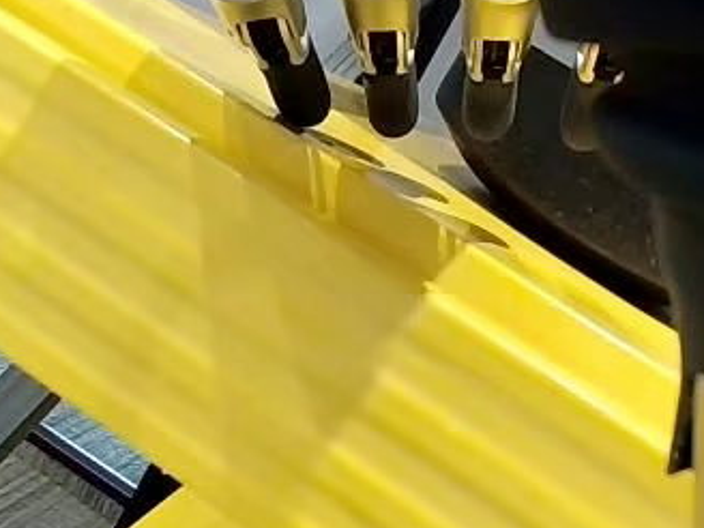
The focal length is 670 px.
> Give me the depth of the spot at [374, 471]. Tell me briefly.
Roughly 10.0 cm.
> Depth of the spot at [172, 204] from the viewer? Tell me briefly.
Approximately 10.7 cm.
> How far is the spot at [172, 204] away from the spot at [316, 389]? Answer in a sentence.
My estimate is 3.6 cm.
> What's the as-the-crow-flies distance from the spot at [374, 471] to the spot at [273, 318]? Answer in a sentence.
It's about 2.8 cm.
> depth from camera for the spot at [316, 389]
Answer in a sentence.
The camera is 10.2 cm from the spot at [316, 389].
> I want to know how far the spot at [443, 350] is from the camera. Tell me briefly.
Looks like 9.5 cm.
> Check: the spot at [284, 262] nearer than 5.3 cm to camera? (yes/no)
No
